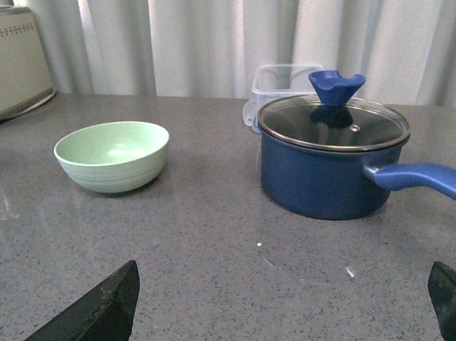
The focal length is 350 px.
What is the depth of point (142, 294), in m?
0.295
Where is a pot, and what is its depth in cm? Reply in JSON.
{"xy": [331, 167], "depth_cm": 35.0}
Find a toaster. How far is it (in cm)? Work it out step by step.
Position in the image: (6, 70)
Edge pixels: (9, 6), (9, 117)
Size in pixels = 117 - 6 = 111 px
Actual size ~ 21.3 cm
Depth = focal length * actual size / size in pixels = 350 * 21.3 / 111 = 67.2 cm
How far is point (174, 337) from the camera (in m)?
0.261
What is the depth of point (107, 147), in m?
0.486
